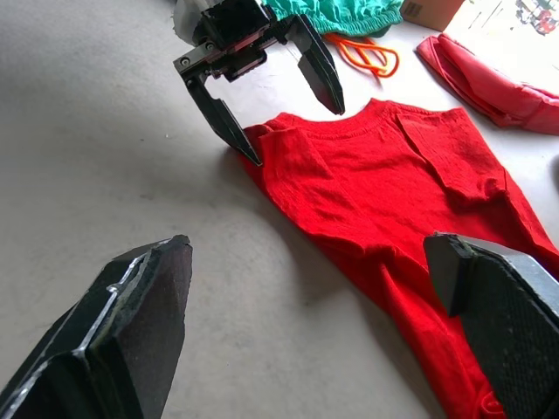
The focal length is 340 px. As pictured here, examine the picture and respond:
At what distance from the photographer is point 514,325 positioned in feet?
0.217

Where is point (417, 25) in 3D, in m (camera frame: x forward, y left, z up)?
(0.539, -0.219, 0.290)

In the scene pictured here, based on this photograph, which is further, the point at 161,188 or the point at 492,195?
the point at 492,195

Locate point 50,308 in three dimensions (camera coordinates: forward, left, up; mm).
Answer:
(170, 116, -51)

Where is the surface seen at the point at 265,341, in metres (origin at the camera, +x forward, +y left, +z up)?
(0.188, 0.008, -0.074)

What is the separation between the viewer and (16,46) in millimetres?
259

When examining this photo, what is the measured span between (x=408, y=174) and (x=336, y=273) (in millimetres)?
139

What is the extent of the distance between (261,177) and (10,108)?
17.6 centimetres

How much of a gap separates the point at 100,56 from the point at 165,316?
276 millimetres

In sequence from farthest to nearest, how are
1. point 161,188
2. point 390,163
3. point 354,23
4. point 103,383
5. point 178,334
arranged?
point 354,23
point 390,163
point 161,188
point 178,334
point 103,383

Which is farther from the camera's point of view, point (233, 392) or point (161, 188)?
point (161, 188)

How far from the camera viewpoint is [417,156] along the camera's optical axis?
0.322 meters

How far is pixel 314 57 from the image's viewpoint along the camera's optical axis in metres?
0.236

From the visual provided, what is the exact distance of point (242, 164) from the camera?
0.251 meters

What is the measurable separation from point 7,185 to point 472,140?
409 mm

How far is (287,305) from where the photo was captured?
20.2 centimetres

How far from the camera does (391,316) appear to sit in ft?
0.712

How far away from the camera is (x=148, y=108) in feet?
0.846

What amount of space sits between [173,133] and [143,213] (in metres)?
0.070

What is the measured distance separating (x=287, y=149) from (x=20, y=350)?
0.641 feet

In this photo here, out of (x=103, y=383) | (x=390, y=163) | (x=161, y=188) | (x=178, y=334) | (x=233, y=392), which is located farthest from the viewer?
(x=390, y=163)

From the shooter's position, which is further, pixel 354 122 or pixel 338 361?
pixel 354 122

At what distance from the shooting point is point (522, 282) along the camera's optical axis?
2.59 inches
